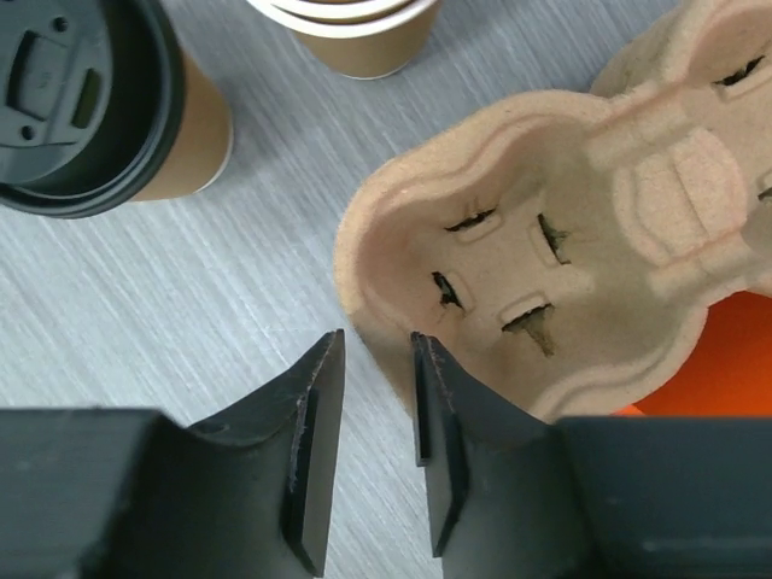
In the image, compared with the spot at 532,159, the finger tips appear lower.
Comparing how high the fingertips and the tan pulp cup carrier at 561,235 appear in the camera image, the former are lower.
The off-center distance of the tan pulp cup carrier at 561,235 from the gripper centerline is 7.0 cm right.
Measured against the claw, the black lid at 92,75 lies left.
